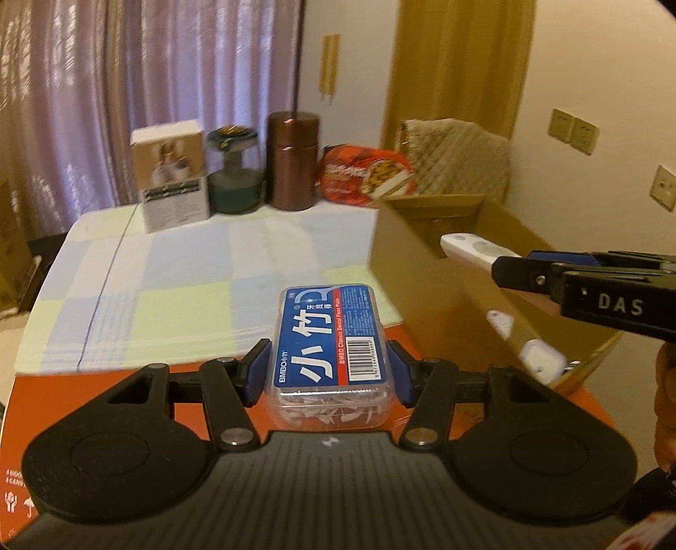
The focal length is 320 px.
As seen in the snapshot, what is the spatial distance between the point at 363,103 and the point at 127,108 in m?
1.029

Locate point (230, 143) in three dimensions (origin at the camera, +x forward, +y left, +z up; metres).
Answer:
(0.521, 0.182, 0.227)

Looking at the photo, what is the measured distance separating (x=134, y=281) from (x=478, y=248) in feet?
1.555

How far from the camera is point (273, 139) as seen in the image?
56.2cm

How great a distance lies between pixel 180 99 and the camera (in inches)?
44.72

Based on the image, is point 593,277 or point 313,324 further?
point 313,324

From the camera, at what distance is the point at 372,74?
0.708 meters

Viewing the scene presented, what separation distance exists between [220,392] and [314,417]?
5.1 centimetres

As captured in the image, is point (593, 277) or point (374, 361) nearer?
point (593, 277)

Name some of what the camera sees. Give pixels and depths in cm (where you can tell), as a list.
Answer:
- checked cloth (190, 287): 43.6 cm
- green glass jar (235, 173)
- open cardboard box (423, 254): 34.8 cm
- remote (469, 247): 19.4 cm
- blue label (332, 339): 14.1 cm
- copper canister (294, 160): 58.3 cm

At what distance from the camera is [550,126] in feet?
2.347

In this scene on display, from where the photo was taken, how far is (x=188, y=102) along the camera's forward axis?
1.155m

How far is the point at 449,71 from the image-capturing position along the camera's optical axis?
0.661 meters

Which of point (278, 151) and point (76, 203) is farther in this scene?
point (76, 203)

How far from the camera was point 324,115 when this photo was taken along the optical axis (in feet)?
3.453

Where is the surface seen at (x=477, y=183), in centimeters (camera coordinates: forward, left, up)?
(83.6, -43.1, 25.2)

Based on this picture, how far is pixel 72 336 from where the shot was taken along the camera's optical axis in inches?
12.76

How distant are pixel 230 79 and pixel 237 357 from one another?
125.7 cm
